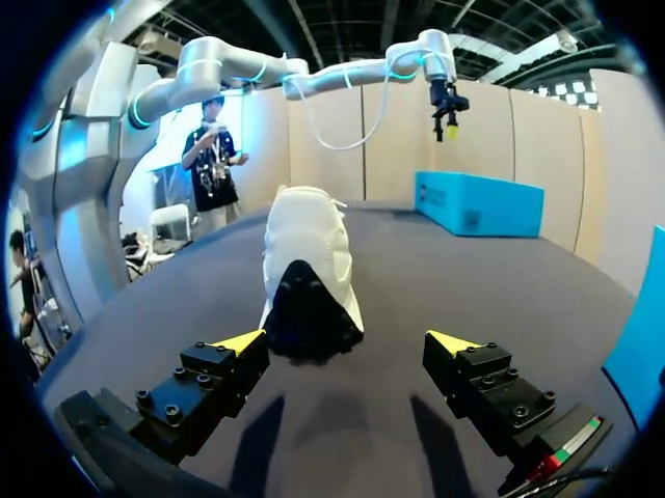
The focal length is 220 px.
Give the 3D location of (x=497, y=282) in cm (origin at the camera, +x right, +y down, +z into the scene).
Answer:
(20.8, 3.8, 25.1)

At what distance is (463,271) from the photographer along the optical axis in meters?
0.29

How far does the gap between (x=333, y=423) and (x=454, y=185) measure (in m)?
0.49

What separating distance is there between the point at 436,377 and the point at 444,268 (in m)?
0.24

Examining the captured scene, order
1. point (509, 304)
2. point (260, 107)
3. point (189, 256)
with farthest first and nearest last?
point (260, 107), point (189, 256), point (509, 304)

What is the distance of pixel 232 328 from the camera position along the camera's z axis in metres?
0.18

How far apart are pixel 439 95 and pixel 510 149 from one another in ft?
5.38

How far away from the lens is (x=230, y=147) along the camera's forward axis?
1348mm

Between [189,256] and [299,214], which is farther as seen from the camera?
[189,256]

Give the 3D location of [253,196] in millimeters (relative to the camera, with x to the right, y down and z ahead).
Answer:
(-917, -573, 1942)

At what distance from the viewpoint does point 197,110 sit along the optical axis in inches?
53.37

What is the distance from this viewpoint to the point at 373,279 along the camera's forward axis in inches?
10.98

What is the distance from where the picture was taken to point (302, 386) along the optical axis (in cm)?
13.1

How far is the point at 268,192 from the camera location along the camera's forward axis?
1957mm

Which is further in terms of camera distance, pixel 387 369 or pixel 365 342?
pixel 365 342

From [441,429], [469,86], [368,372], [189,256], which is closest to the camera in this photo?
[441,429]

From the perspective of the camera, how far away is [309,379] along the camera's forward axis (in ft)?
0.45

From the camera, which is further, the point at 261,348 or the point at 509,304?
the point at 509,304

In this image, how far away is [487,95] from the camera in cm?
126.5

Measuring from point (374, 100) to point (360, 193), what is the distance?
2.700ft

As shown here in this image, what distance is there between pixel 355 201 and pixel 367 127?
1.00 meters

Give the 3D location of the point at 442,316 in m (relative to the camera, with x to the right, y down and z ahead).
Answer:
(0.095, 0.062, 0.198)

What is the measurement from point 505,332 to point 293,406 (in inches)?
7.67
